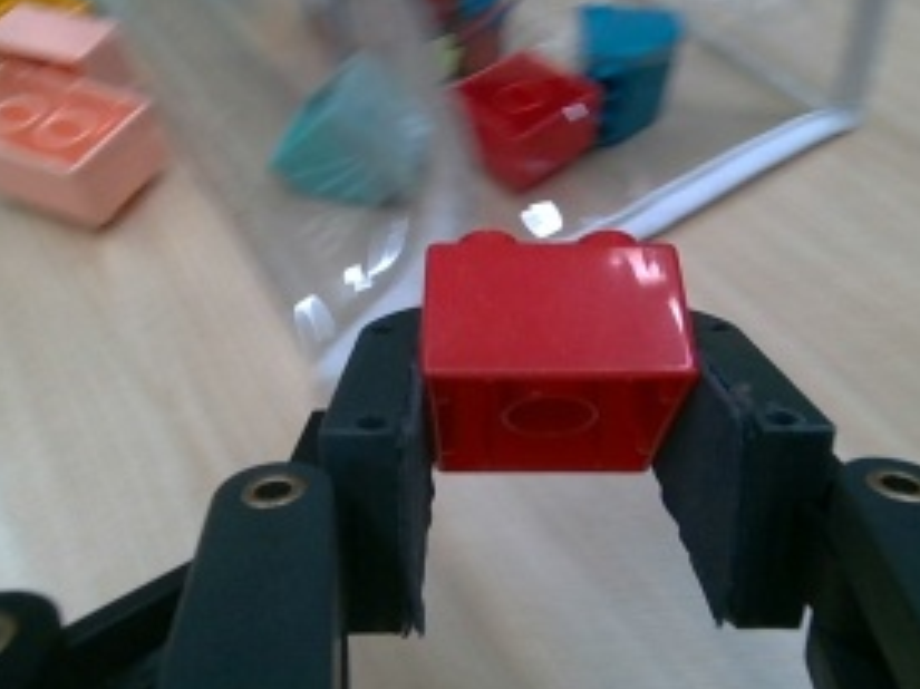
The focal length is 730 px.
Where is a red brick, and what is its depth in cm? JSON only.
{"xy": [557, 356], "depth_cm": 8.3}
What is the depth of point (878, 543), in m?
0.060
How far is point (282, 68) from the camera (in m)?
0.249
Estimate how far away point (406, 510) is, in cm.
7.3
